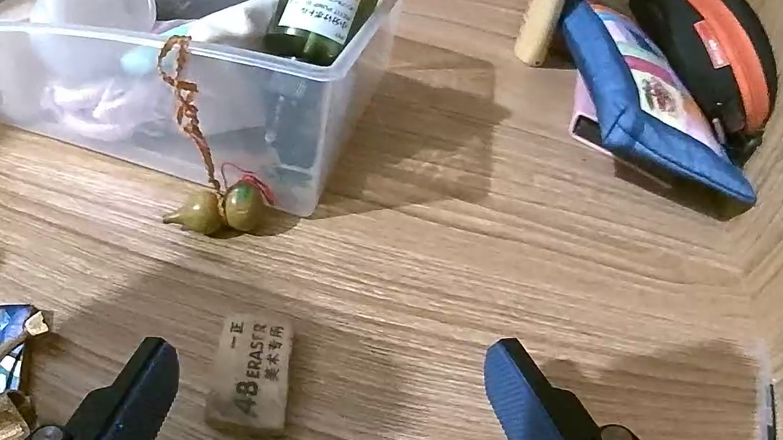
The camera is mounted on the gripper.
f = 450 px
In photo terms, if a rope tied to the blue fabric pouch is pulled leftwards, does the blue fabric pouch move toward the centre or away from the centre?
Toward the centre.
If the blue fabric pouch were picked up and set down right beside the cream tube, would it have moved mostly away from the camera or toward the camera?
Away from the camera.
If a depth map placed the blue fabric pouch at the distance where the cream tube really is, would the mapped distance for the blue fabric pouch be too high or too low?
Too high.
